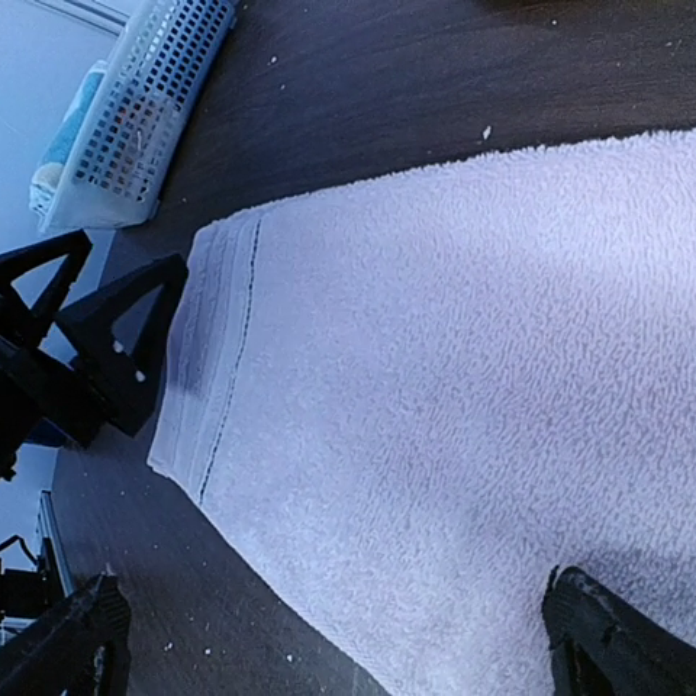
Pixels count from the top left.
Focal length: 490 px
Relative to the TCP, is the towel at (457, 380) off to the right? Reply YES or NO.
YES
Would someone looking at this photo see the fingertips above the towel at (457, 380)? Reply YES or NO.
NO.
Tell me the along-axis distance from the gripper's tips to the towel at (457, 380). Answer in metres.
0.064 metres from the fingertips.
